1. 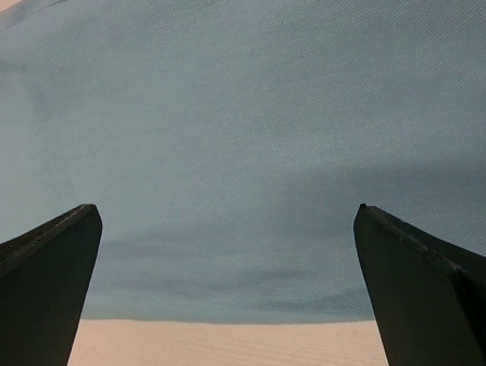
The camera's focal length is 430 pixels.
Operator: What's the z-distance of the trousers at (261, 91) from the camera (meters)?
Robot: about 0.247 metres
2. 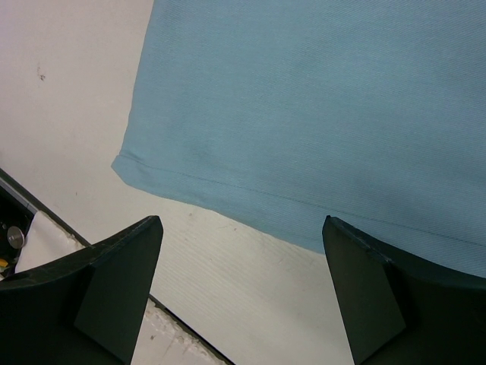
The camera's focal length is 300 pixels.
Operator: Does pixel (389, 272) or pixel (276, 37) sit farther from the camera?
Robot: pixel (276, 37)
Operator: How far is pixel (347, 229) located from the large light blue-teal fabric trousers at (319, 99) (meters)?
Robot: about 0.159 metres
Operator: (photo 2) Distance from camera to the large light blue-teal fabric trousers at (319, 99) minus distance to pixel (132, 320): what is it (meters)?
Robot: about 0.136 metres
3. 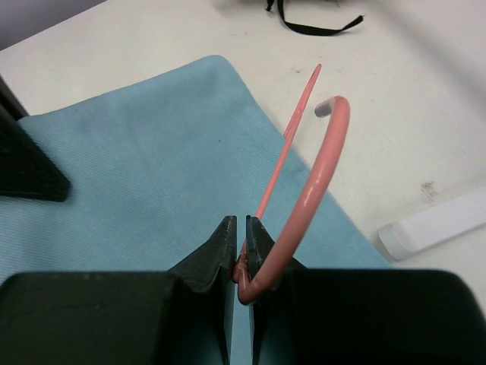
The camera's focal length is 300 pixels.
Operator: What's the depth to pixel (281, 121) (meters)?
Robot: about 0.336 metres
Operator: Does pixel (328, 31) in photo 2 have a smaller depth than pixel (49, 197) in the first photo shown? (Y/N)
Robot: Y
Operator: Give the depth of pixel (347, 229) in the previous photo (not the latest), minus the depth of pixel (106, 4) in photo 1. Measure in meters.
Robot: -0.160 metres
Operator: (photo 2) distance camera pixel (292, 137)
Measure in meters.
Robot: about 0.259 metres
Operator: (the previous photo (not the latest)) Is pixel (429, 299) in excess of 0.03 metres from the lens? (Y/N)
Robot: Y
